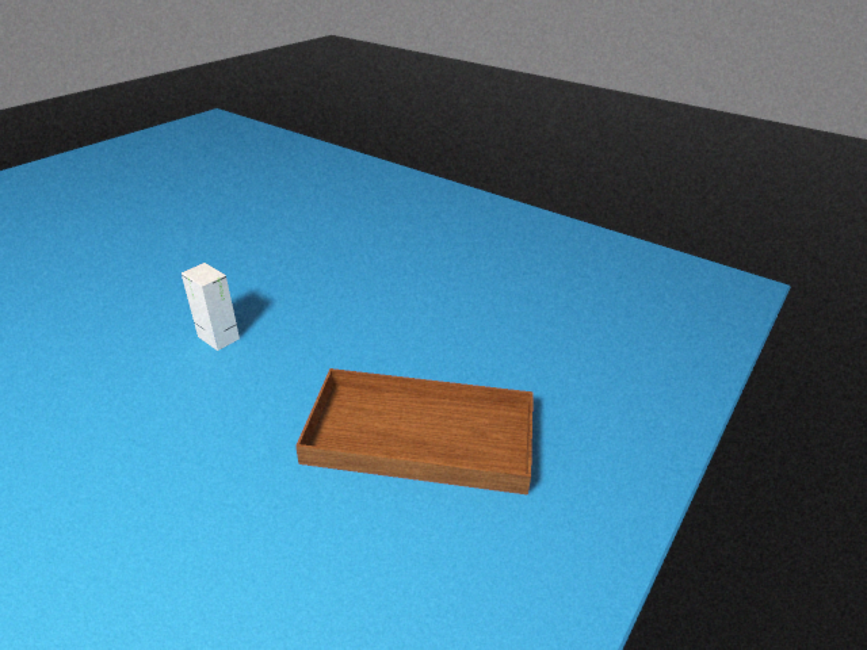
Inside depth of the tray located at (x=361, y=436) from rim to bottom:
1.9 centimeters
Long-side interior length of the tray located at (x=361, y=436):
17.2 centimeters
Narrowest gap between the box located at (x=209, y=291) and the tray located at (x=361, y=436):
11.8 centimeters
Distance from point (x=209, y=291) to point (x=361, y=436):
19.3 centimeters
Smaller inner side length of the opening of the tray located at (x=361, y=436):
8.7 centimeters
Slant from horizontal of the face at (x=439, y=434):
0°
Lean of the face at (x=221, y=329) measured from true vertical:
0°
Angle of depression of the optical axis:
37°
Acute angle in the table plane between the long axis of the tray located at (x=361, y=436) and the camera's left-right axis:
9°
